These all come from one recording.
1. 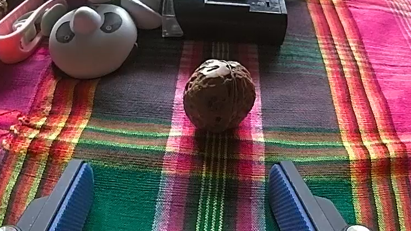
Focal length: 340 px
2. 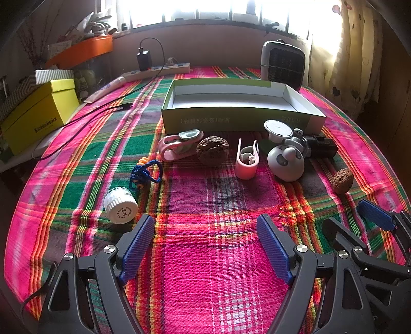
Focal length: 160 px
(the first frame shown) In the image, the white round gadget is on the left.
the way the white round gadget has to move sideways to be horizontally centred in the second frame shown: right.
